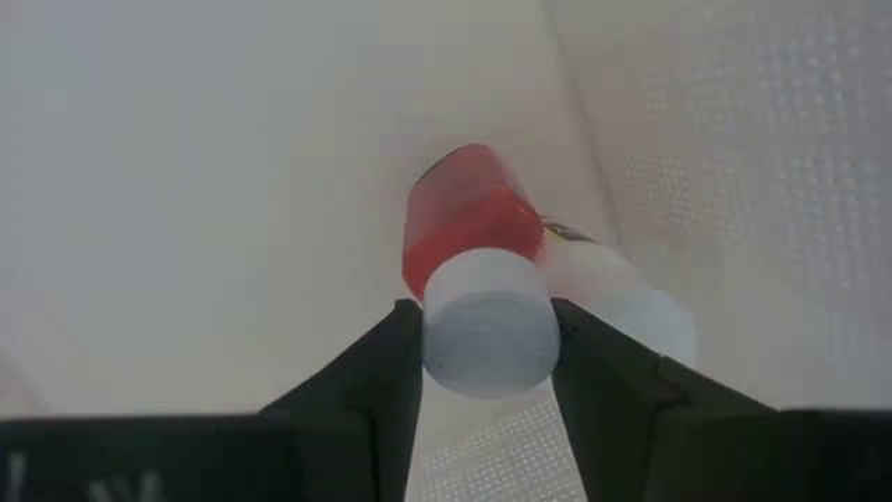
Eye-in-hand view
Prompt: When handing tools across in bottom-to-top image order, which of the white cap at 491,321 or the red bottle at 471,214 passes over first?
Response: The white cap

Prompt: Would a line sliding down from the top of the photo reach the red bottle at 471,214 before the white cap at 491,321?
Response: Yes

